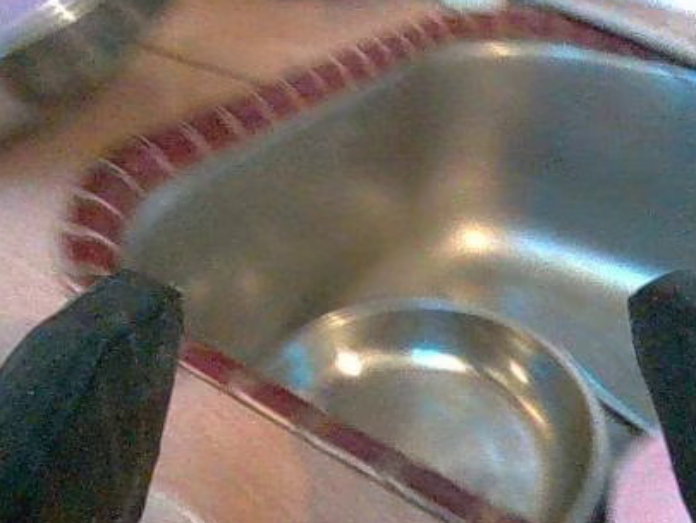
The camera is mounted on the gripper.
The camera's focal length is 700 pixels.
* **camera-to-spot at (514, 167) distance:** 41.4 centimetres
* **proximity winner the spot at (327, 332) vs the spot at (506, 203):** The spot at (327, 332)
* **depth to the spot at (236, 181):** 27.7 centimetres
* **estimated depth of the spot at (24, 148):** 23.8 centimetres
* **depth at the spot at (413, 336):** 34.7 centimetres
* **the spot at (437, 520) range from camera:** 12.1 centimetres
